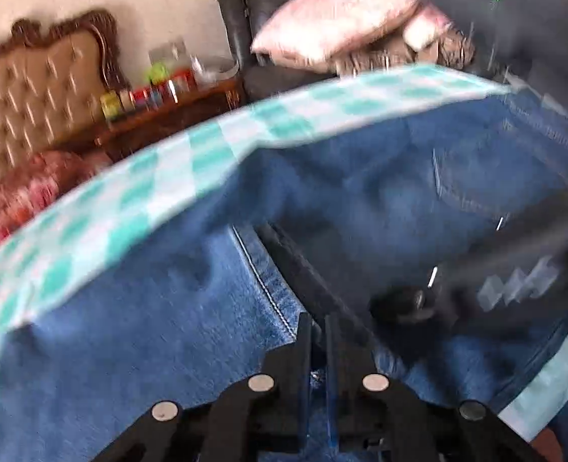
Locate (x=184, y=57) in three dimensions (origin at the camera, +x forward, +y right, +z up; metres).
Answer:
(1.257, -0.490, 0.816)

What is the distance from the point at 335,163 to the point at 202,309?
17.4cm

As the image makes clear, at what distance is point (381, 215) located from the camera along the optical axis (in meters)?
0.213

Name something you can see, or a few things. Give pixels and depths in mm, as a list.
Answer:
- pink pillow (342,18): 663 mm
- folded leg (145,343): 166 mm

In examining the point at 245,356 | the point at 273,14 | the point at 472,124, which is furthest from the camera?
the point at 273,14

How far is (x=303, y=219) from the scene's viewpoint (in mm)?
230

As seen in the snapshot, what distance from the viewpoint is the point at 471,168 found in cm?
22.2

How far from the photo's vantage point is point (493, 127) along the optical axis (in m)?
0.258

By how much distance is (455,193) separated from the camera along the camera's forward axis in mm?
207

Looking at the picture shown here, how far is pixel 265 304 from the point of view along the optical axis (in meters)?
0.164

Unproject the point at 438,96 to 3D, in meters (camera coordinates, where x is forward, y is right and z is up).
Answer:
(0.400, 0.229, 0.210)

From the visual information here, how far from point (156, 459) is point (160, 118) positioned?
111.6 centimetres

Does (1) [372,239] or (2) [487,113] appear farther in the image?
(2) [487,113]

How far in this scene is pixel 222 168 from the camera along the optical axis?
361mm

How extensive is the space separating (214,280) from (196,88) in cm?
110.3

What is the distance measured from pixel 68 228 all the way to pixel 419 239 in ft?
1.489

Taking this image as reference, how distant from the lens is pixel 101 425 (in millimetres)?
129

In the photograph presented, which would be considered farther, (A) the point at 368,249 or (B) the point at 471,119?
(B) the point at 471,119
